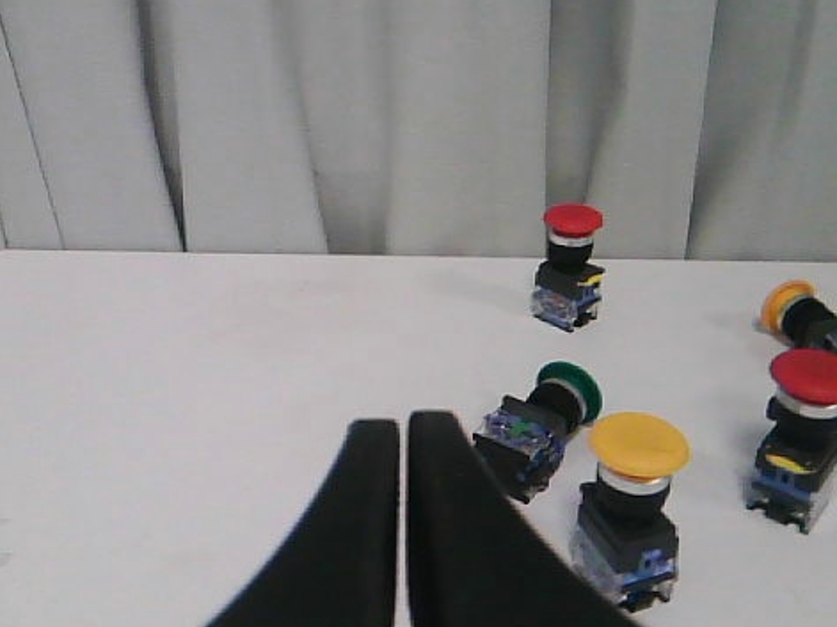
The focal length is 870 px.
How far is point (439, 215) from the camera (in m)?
0.672
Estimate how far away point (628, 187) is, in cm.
64.6
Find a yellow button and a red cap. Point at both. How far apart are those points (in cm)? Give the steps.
Yellow button: at (631, 443), depth ≈ 34.0 cm
Red cap: at (813, 375), depth ≈ 38.8 cm
Difference across the image ≈ 9.3 cm
Depth difference = 38.8 − 34.0 = 4.8 cm
Straight-line distance = √(difference across the image² + depth difference²) = √(9.3² + 4.8²) = 10.5 cm
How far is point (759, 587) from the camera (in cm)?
37.7
